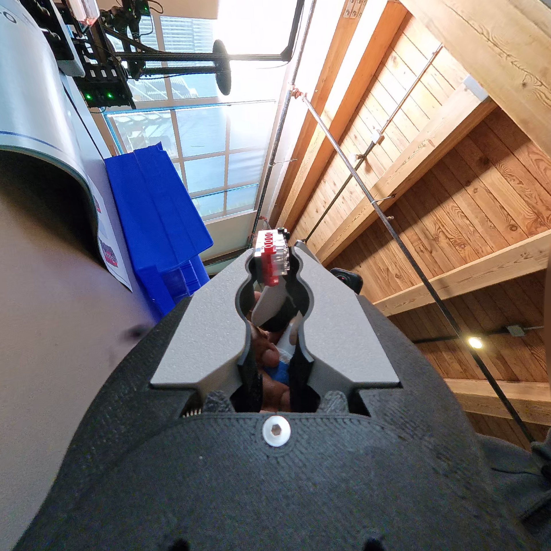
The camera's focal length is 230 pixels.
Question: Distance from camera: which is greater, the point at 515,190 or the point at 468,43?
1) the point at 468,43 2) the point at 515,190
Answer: 2

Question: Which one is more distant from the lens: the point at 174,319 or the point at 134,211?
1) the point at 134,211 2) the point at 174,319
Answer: 1

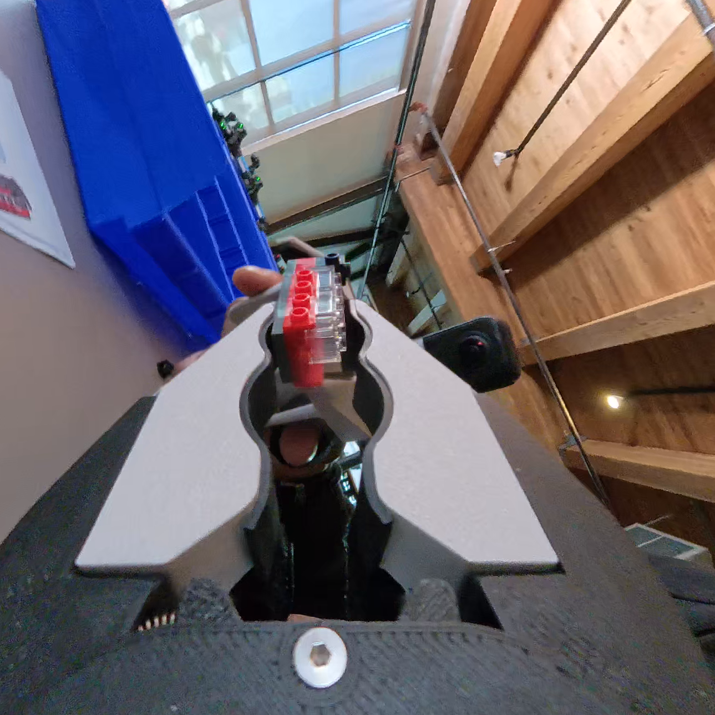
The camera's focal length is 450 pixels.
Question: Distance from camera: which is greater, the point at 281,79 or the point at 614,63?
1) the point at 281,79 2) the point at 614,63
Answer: 1

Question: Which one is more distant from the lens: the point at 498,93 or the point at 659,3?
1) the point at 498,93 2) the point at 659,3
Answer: 1

